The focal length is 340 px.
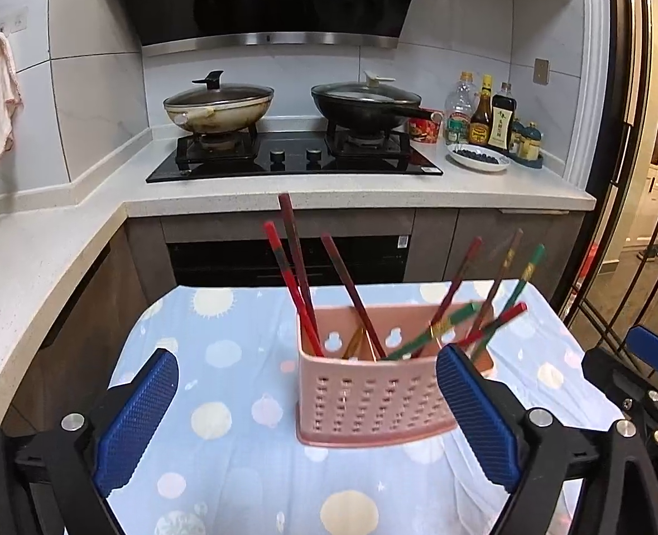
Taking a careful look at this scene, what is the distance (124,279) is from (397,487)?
70.1cm

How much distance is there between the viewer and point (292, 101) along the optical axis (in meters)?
1.124

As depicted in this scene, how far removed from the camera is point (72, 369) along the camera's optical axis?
1.464 feet

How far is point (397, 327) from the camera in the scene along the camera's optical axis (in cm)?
31.6

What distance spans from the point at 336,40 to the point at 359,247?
723 mm

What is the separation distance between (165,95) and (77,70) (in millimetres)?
497

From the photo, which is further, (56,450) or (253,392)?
(253,392)

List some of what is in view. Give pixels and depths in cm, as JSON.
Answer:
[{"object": "pink perforated utensil holder", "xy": [374, 393], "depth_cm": 27.2}, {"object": "cloth-covered desk", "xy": [248, 491], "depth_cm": 27.3}]

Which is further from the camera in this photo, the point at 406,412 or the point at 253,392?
the point at 253,392

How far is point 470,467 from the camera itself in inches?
11.83

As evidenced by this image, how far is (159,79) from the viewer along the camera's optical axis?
0.992 metres

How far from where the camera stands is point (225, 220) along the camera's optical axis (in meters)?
0.731

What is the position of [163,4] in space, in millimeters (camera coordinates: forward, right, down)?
(729, -492, -802)

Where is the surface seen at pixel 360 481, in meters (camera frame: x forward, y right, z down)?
(0.292, 0.035, 0.212)

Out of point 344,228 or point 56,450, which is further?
point 344,228

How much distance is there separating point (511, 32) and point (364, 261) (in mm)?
1172

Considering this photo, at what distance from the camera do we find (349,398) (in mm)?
274

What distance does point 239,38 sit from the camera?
0.917m
